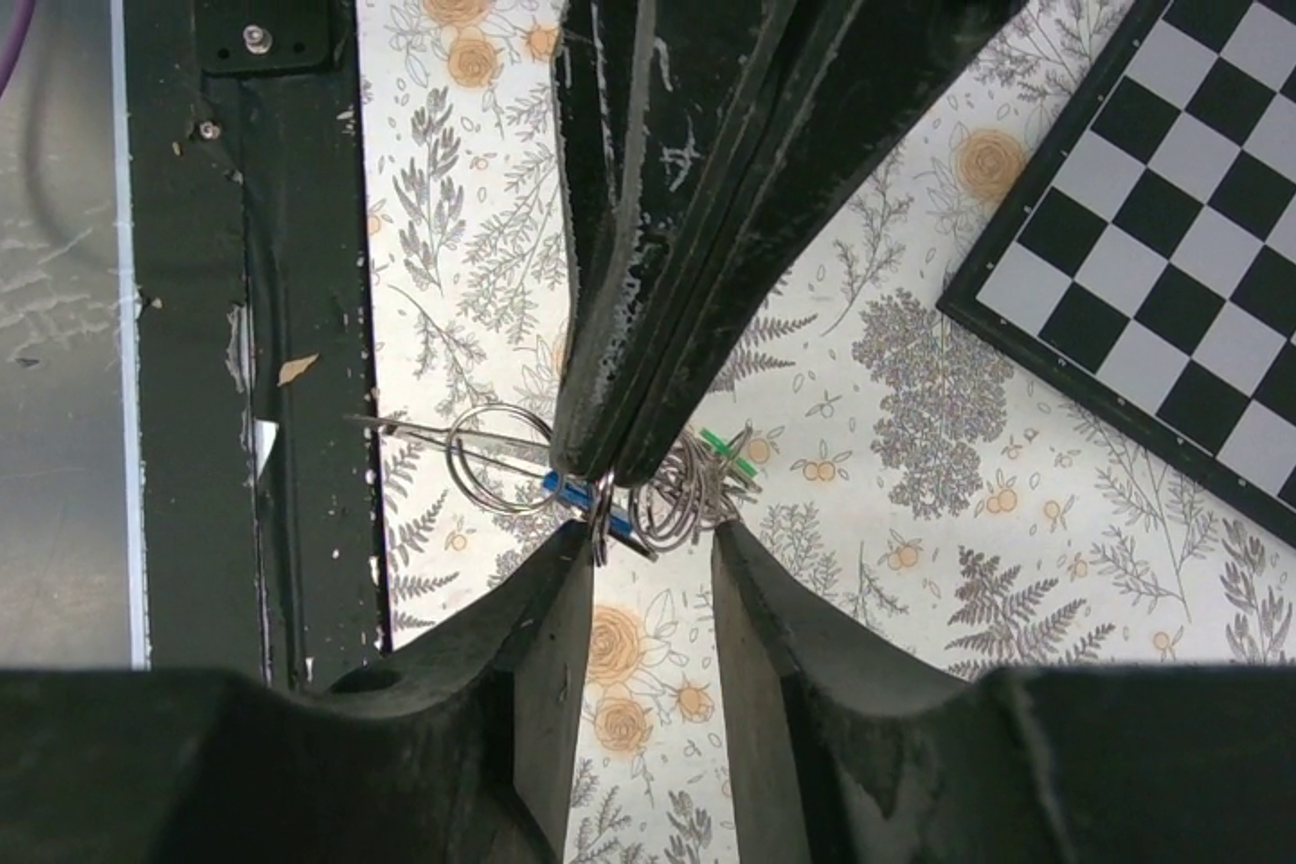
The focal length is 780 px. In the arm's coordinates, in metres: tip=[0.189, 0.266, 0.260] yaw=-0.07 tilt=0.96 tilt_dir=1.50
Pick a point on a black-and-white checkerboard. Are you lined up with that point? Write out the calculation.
Black-and-white checkerboard: pixel (1217, 234)
Spot straight below the gripper: (655, 517)
Error right in the picture ≈ 0.286 m
Error up in the picture ≈ 0.143 m
Picture right, in the arm's axes = (cos(yaw), sin(yaw)) = (cos(-0.07), sin(-0.07)) = (0.998, -0.070)
Picture up, in the arm's axes = (-sin(yaw), cos(yaw)) = (0.070, 0.998)
Move = error right × picture right + error up × picture up = 0.286 × (0.998, -0.070) + 0.143 × (0.070, 0.998) = (0.295, 0.123) m
Target = tip + move = (0.189, 0.266) + (0.295, 0.123) = (0.484, 0.389) m
Distance to move = √(0.295² + 0.123²) = 0.320 m
Lined up (within 0.02 m)? 0.320 ≥ 0.02, so no
